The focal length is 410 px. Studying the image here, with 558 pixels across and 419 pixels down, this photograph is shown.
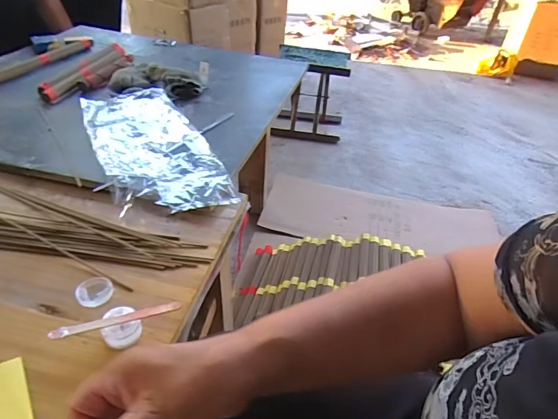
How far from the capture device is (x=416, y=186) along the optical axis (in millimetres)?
1446

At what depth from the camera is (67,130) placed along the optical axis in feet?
2.329

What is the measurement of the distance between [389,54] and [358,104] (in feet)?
2.639

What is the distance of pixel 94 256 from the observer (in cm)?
50.9

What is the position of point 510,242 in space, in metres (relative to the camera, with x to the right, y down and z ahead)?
(0.155, 0.022, 0.269)

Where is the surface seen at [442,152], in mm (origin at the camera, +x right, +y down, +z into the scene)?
(657, -228, 1621)

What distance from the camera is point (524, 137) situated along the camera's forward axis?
1.794m

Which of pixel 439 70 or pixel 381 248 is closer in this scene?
pixel 381 248

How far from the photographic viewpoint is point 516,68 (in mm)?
2391

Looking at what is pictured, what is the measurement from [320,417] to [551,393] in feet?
0.751

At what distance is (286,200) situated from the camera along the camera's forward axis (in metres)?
1.262

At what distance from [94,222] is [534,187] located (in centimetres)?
152.8

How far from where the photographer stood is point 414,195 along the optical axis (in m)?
1.401

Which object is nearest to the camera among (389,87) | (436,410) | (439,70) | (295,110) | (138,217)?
(436,410)

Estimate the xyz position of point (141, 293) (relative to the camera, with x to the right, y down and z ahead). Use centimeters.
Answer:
(-15.7, 9.7, 46.9)

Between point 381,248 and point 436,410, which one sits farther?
point 381,248

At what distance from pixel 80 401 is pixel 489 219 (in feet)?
4.396

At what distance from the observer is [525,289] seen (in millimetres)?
245

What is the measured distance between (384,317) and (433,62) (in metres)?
2.599

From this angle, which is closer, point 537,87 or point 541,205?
point 541,205

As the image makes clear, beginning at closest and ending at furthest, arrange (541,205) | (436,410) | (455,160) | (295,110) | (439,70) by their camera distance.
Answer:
(436,410) < (541,205) < (455,160) < (295,110) < (439,70)

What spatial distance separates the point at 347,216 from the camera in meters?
1.258

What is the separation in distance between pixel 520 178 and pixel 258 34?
4.785 feet
